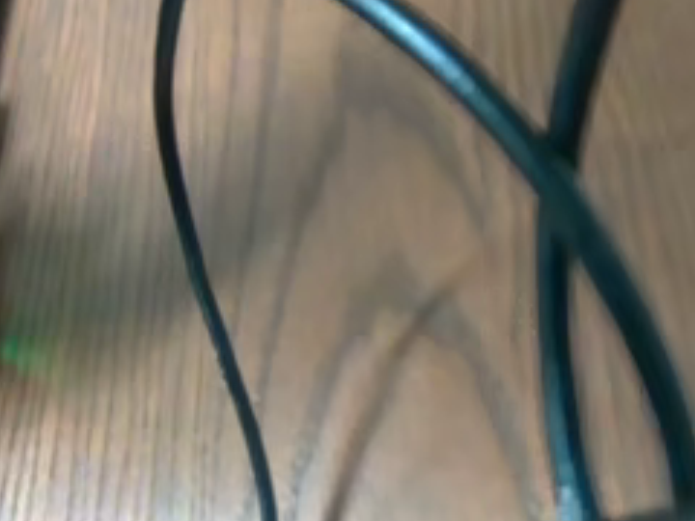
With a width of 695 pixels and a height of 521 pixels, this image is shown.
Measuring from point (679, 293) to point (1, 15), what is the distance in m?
0.336

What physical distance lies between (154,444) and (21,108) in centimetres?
18.2

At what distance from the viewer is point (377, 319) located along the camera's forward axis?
30.0cm

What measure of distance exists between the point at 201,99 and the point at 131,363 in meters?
0.117

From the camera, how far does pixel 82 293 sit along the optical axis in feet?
1.122

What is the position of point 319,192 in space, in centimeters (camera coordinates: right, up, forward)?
(-0.9, 2.4, 33.6)

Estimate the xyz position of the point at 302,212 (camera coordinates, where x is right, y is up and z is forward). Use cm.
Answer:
(-1.5, 1.6, 33.3)

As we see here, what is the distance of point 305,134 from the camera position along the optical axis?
352 millimetres

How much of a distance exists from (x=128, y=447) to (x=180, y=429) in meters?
0.018

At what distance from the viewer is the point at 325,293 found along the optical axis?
1.021 ft

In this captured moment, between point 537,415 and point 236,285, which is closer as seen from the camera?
point 537,415

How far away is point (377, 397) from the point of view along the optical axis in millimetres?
285

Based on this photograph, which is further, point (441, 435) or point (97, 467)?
point (97, 467)

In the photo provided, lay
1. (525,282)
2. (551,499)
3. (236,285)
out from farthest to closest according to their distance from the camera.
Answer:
1. (236,285)
2. (525,282)
3. (551,499)

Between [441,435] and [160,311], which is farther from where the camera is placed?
[160,311]

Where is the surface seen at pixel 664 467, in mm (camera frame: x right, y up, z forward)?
(86, -56, 249)

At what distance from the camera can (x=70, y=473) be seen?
11.90 inches

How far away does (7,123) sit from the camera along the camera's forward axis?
405 mm

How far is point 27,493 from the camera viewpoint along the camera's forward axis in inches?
11.92

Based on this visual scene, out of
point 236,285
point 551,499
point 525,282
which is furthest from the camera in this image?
point 236,285

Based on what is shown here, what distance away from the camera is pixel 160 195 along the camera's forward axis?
35.7 centimetres

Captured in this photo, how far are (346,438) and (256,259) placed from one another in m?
0.078

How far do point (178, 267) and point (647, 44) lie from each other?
7.21 inches
